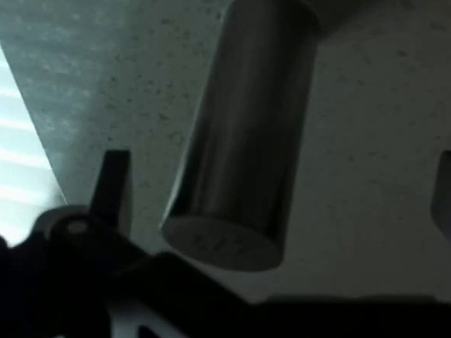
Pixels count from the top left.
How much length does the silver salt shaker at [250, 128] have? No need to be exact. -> Approx. 8 cm
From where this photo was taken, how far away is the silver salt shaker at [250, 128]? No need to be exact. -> Approx. 15 cm
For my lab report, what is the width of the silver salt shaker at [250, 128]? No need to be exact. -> Approx. 3 cm
